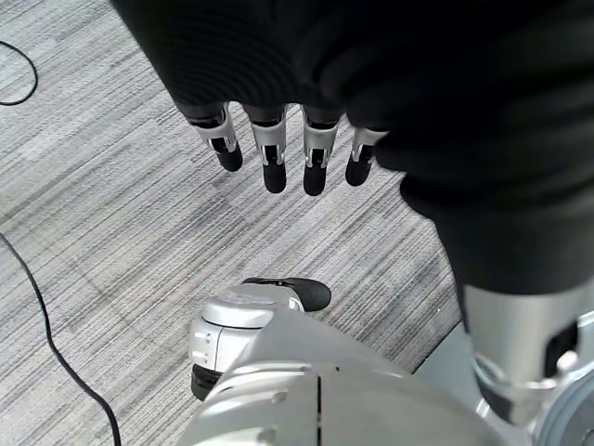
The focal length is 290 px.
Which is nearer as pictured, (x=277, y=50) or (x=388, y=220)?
(x=277, y=50)

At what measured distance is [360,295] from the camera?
622 mm

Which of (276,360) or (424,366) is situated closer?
(276,360)

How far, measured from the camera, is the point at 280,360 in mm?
163

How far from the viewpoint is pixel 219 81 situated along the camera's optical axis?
0.269 feet

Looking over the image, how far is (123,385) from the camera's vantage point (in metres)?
0.536

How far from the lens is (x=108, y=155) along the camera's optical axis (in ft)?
1.859

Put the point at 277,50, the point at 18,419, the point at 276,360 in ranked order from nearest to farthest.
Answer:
the point at 277,50 → the point at 276,360 → the point at 18,419

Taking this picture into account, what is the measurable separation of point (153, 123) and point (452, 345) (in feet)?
2.361

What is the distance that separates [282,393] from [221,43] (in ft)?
0.437

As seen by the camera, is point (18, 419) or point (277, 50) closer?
point (277, 50)

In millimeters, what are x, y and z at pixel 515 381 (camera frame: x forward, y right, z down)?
(123, 90, 60)

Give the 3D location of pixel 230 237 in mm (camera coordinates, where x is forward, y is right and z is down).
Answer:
(591, -148, -5)

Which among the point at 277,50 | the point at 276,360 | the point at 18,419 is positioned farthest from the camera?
the point at 18,419

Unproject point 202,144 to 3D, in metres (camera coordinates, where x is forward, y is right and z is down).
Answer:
(0.600, -0.207, -0.197)

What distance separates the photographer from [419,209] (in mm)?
91

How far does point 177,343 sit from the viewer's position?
55.6 cm

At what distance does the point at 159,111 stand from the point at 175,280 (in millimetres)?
343

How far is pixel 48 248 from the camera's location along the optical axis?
53.9cm

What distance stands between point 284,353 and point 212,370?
131 mm

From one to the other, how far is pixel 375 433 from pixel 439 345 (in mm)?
543

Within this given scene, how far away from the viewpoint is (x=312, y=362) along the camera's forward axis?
0.527 feet

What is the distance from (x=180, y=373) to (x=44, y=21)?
74.4 centimetres
